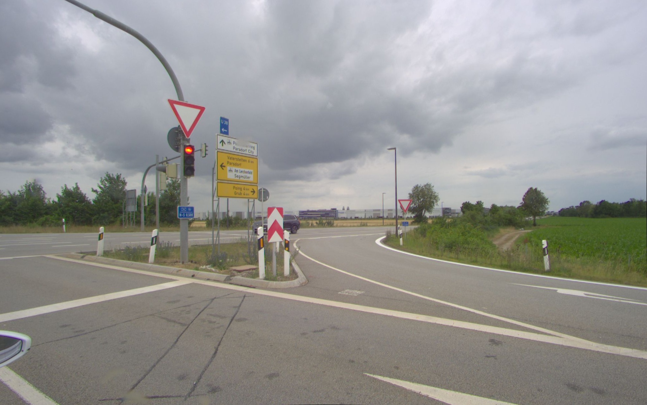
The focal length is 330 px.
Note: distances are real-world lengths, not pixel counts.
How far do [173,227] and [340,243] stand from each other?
19993 millimetres

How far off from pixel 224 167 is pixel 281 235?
5974mm

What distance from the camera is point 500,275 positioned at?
9304 millimetres

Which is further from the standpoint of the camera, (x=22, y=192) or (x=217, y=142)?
(x=22, y=192)

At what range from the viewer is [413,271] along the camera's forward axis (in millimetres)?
9487

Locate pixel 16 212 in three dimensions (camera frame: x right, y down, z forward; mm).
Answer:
(-33590, 370, 36076)

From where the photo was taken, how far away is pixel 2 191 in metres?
36.5

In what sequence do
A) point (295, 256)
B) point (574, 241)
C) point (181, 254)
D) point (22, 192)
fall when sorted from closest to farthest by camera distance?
point (295, 256) → point (181, 254) → point (574, 241) → point (22, 192)

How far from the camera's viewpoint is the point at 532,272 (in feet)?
34.5

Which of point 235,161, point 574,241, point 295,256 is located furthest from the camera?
point 574,241

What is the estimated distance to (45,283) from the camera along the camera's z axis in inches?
277

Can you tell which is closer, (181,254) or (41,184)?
(181,254)

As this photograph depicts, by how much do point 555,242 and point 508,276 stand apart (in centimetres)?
3062

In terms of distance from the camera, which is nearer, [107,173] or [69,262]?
[69,262]

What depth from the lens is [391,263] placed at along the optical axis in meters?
11.7

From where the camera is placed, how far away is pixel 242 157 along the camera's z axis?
43.4 feet

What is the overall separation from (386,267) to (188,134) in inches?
281

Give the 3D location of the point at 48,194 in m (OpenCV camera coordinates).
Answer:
(-32.45, -1.63, 38.93)

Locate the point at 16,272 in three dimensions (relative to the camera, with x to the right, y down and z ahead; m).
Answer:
(-7.71, 1.55, 8.30)

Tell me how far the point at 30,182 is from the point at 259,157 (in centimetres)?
3898

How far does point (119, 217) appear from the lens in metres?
38.5

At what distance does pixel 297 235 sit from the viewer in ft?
92.2

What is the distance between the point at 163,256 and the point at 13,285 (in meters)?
4.31
